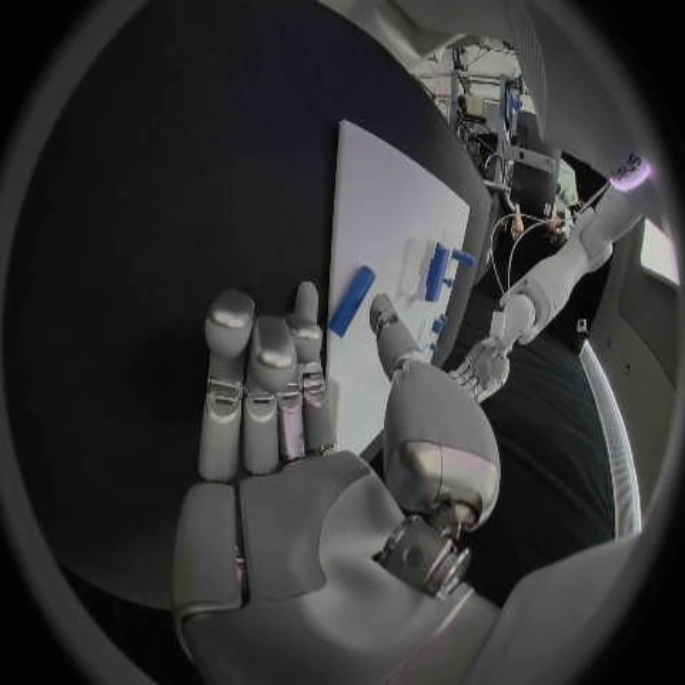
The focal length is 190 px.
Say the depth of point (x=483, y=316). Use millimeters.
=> 1851 mm.
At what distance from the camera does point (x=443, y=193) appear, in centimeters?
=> Looks like 21.8 cm.
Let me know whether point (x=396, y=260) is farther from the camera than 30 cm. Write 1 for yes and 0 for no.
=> 0
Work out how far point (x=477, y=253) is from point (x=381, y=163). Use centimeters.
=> Just about 59.9 cm.
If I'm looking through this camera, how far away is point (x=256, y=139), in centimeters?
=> 7.6 cm.
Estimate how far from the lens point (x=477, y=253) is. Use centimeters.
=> Point (x=477, y=253) sits about 52.4 cm away.
